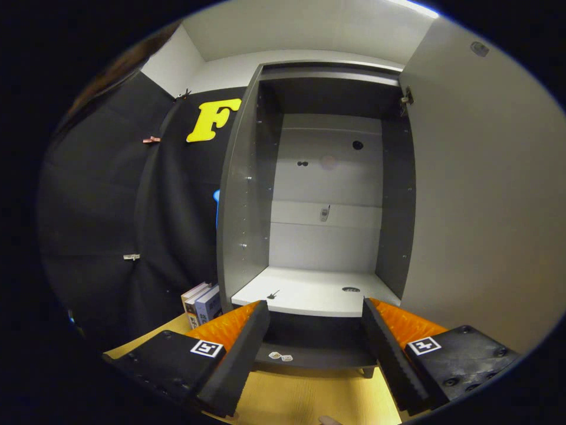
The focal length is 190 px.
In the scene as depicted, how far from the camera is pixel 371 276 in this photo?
1.541 feet

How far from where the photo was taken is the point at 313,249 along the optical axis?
545mm

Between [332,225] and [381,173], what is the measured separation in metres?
0.24

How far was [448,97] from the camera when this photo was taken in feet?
0.47

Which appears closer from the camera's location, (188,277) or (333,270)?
(333,270)

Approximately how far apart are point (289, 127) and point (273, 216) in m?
0.34

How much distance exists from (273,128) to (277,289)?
48.6 centimetres

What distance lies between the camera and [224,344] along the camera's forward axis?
80 millimetres

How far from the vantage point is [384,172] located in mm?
490

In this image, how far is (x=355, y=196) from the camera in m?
0.53

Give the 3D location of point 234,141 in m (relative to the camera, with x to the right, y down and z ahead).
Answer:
(-0.094, -0.148, 0.325)

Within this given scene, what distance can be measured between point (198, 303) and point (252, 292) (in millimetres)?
197

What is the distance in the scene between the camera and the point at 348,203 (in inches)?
20.92

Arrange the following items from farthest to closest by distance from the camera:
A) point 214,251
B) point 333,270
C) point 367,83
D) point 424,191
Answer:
point 214,251
point 333,270
point 367,83
point 424,191

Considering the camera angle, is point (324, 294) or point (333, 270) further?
point (333, 270)

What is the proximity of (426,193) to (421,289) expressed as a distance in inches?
7.32

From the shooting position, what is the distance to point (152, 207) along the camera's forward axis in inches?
31.70

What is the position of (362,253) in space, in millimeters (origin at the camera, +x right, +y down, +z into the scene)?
(234, 140, 516)

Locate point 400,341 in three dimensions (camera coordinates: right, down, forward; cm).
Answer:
(5.9, 8.1, 6.5)

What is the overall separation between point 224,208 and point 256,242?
17.7 centimetres

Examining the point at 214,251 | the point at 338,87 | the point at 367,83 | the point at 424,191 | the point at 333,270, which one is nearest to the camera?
the point at 424,191

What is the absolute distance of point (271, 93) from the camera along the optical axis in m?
0.43

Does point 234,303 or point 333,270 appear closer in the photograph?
point 234,303
